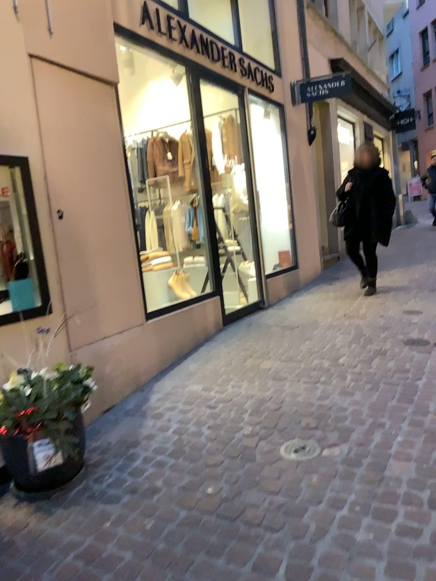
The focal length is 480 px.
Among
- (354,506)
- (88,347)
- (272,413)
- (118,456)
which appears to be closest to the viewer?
(354,506)

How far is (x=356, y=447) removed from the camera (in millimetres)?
2391

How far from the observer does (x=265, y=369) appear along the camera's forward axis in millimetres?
3545

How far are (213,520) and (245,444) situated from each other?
0.60 meters

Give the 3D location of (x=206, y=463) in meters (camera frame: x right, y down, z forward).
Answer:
(-0.05, 0.90, 2.42)

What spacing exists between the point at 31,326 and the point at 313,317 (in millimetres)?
3016

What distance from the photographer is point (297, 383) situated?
3.24 metres

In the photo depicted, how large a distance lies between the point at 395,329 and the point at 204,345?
1.65 metres

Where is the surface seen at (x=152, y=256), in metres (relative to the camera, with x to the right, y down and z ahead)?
(-0.61, -0.26, 4.53)

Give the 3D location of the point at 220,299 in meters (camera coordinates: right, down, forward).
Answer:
(0.03, 0.15, 4.69)

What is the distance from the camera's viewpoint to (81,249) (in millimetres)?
3088

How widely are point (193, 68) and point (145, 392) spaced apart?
119 inches

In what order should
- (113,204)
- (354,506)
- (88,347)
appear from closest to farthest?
(354,506), (88,347), (113,204)

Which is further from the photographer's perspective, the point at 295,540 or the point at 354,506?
the point at 354,506

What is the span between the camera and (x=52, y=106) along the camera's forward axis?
287 centimetres

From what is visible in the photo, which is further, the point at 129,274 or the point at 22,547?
the point at 129,274

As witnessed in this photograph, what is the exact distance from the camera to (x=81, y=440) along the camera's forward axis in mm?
2359

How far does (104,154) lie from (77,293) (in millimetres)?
995

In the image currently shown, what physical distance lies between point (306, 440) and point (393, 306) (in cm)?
274

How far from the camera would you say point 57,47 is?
9.55ft

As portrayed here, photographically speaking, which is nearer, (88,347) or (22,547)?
(22,547)

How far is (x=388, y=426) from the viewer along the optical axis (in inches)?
99.6

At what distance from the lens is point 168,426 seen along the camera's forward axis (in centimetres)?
285
